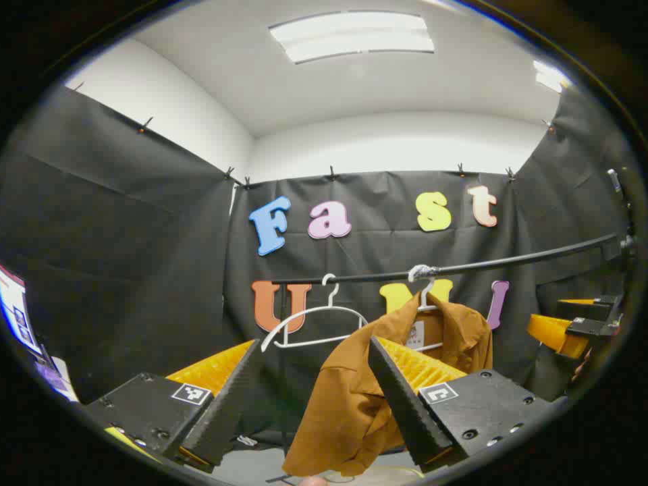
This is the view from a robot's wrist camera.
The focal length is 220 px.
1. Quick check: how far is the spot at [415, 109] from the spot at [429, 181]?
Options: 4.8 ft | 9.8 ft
4.8 ft
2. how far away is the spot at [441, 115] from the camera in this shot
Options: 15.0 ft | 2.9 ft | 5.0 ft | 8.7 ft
5.0 ft
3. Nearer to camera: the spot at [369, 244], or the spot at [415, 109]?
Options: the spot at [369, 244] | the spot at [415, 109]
the spot at [369, 244]
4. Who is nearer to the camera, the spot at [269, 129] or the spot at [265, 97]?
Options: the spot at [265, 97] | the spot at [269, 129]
the spot at [265, 97]
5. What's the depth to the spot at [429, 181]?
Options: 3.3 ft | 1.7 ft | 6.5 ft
3.3 ft
